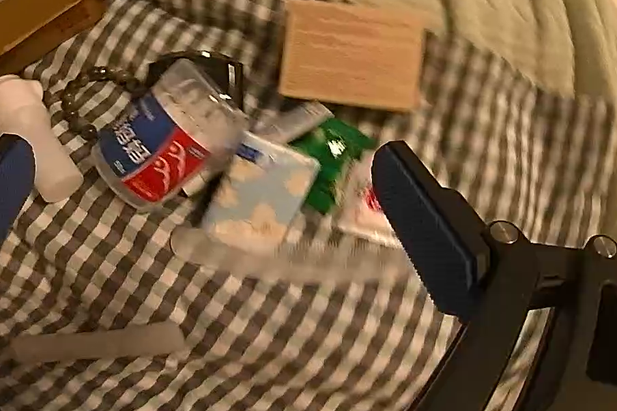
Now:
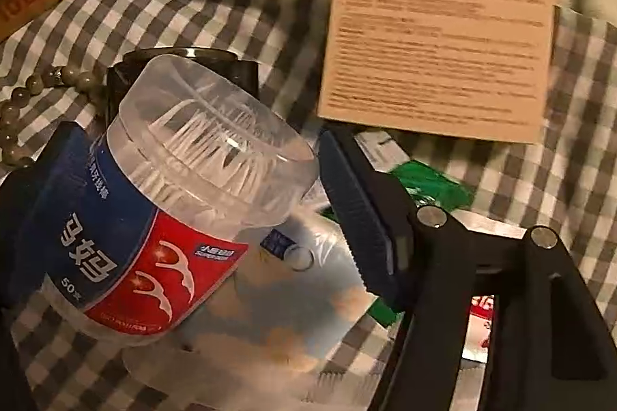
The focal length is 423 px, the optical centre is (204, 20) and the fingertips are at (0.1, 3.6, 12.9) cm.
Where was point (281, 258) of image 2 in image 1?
[253, 162]
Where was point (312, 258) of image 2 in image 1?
[271, 160]
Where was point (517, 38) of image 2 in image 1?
[398, 49]
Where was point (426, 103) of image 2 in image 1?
[344, 86]
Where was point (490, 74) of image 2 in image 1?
[382, 70]
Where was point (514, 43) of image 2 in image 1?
[396, 52]
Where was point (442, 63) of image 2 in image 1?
[353, 63]
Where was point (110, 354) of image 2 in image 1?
[162, 243]
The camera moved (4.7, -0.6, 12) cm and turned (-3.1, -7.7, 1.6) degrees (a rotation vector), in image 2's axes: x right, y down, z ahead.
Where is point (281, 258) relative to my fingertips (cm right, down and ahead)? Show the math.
Match in image 1: (253, 162)
Lens distortion: too large to triangulate
Depth by eye: about 12.2 cm
Right of the camera: about 2.5 cm
Down from the camera: about 7.9 cm
From the fingertips = (right, down, depth) - fingertips = (2.5, 7.9, 12.2) - (0.1, 3.6, 12.9) = (2.4, 4.3, -0.7) cm
If I closed now, would that point be between the fingertips? no
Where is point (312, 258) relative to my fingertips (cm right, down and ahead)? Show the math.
Match in image 1: (271, 160)
Lens distortion: too large to triangulate
Depth by eye: about 12.0 cm
Right of the camera: about 3.6 cm
Down from the camera: about 7.9 cm
From the fingertips = (right, down, depth) - fingertips = (3.6, 7.9, 12.0) - (0.1, 3.6, 12.9) = (3.5, 4.3, -0.9) cm
If I closed now, would that point be between the fingertips? no
